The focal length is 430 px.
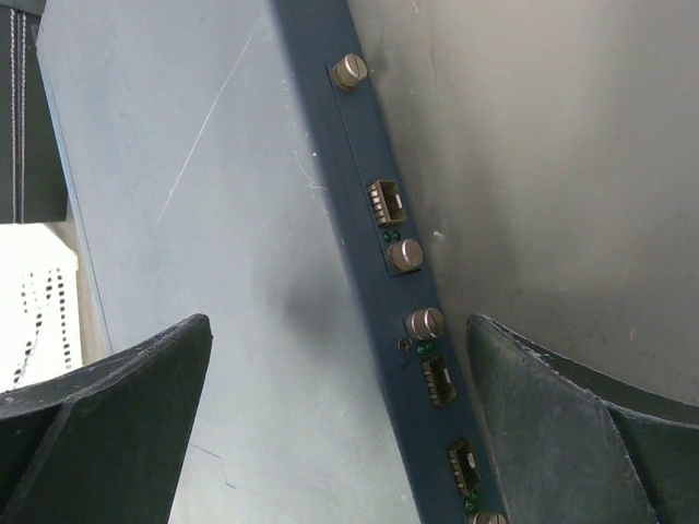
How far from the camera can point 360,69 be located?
0.497 ft

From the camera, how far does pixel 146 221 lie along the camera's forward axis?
0.236 m

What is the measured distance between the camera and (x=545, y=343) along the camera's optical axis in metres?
0.133

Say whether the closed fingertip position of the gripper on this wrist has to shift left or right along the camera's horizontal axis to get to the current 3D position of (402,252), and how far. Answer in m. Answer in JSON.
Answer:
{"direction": "right", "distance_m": 0.021}

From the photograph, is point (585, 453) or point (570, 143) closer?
point (585, 453)

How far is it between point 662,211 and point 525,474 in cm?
7.4

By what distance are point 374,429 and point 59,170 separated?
512mm

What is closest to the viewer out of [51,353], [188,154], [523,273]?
[523,273]

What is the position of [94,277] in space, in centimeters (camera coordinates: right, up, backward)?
(-19.5, -0.9, -32.5)

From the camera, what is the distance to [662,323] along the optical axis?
0.110 m

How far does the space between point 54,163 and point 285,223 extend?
18.05 inches

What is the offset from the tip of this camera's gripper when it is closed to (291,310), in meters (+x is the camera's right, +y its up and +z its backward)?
(-0.017, 0.004, -0.003)

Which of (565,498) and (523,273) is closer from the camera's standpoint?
(565,498)

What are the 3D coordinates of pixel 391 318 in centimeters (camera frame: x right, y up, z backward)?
(1.3, -1.7, -13.7)

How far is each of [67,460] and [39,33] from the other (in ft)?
1.312

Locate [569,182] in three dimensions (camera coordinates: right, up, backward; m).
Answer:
(0.063, 0.024, -0.122)

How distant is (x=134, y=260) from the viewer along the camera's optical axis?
257mm

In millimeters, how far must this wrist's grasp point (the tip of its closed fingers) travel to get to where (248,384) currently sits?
59

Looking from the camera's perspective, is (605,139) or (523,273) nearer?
(605,139)

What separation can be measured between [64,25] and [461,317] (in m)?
0.332

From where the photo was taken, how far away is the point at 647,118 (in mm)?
107

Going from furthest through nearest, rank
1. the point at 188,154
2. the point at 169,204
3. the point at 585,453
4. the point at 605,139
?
the point at 169,204 → the point at 188,154 → the point at 605,139 → the point at 585,453

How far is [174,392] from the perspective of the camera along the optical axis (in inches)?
4.56

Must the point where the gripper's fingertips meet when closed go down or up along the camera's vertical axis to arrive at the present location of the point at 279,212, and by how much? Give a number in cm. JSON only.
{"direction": "up", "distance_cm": 3.9}

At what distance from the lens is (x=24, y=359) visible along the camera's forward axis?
0.489m

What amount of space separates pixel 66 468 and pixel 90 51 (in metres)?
0.281

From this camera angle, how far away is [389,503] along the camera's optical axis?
131mm
